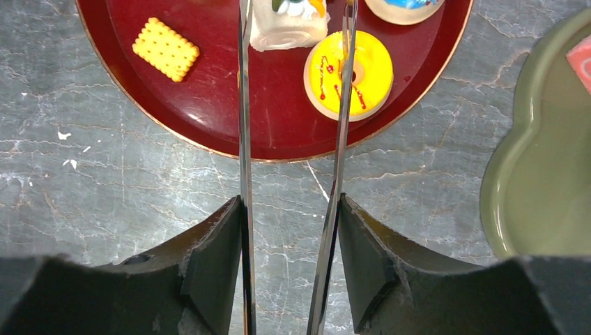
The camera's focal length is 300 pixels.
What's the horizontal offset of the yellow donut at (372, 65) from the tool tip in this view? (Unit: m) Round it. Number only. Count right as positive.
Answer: 0.06
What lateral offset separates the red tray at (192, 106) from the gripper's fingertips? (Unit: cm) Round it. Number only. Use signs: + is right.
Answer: -8
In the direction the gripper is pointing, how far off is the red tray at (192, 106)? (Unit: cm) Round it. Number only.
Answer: 12
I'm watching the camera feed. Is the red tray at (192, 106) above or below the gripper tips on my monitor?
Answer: above
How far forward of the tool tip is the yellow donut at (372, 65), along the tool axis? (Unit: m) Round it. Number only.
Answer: 0.12
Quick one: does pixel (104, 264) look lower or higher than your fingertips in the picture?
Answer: lower
